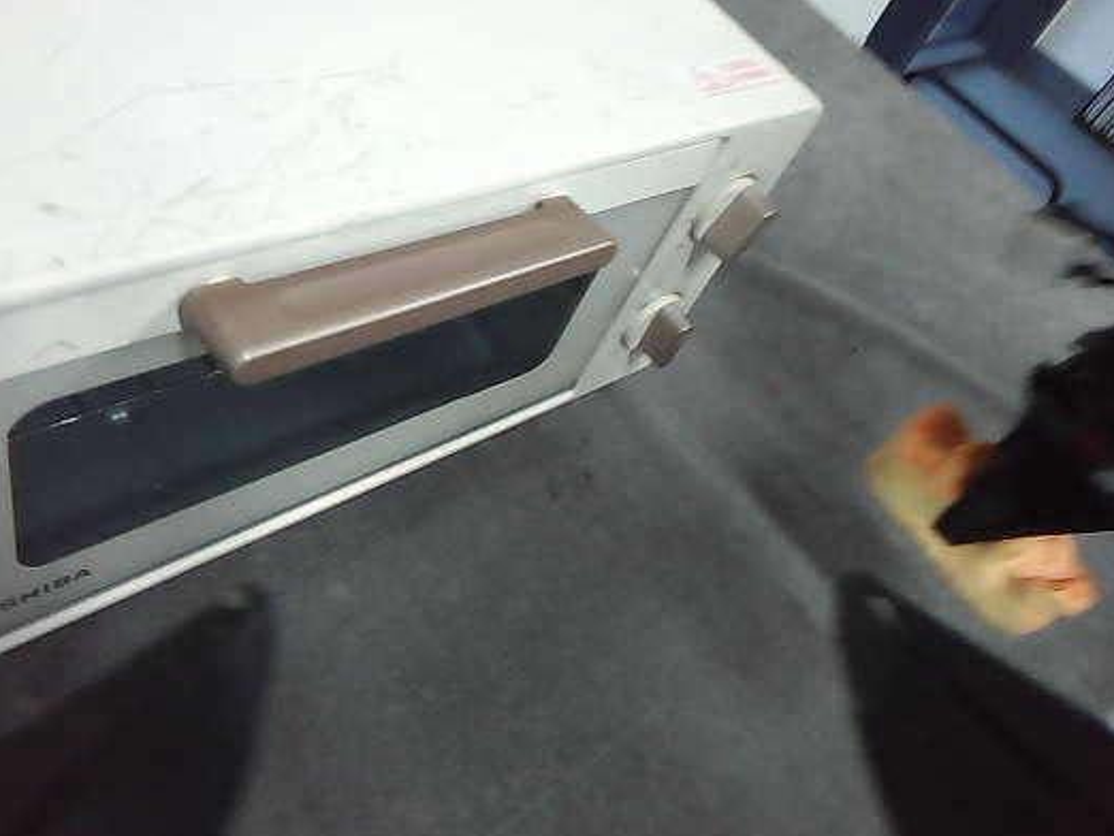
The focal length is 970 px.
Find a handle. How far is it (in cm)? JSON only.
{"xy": [269, 329], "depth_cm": 24.2}
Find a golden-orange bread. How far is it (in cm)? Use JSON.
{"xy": [1023, 581], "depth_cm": 43.7}
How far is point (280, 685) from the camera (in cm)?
38.0
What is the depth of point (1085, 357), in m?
0.405
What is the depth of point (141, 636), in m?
0.374
